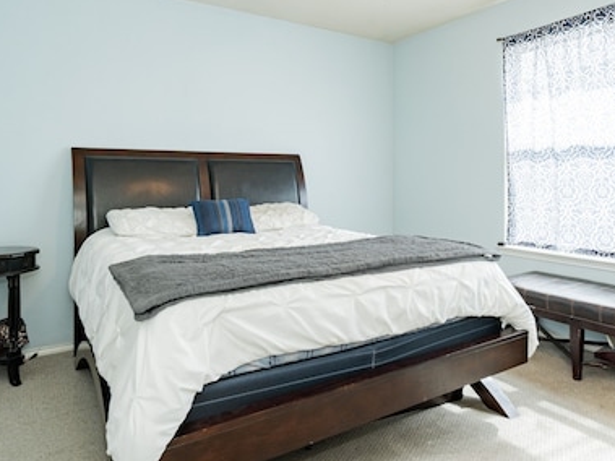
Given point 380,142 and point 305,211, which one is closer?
point 305,211

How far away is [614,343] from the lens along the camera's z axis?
285 centimetres

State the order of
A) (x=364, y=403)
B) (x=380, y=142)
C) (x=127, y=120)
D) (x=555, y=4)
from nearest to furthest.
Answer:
(x=364, y=403) → (x=555, y=4) → (x=127, y=120) → (x=380, y=142)

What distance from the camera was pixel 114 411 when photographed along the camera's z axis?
60.9 inches

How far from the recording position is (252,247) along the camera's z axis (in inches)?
111

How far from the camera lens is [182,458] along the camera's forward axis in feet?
5.03

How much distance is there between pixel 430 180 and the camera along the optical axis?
176 inches

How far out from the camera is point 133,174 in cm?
367

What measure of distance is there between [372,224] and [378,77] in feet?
5.16

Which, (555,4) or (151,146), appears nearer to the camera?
(555,4)

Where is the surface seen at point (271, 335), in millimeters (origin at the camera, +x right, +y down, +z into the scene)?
(-112, 353, 1685)

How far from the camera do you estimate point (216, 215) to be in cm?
347

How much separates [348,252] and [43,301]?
243 cm

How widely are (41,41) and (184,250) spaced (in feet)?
6.41

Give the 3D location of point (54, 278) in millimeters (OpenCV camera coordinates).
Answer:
(-1749, 313, 3600)

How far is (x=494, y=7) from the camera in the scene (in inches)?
142

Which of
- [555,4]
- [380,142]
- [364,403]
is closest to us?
[364,403]

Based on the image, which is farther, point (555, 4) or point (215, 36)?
point (215, 36)

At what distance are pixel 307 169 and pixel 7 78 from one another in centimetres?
237

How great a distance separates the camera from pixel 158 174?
3.73m

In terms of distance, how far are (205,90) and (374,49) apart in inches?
74.2

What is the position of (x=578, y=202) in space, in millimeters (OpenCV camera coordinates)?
(1933, -199, 3114)

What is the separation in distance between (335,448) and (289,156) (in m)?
2.72
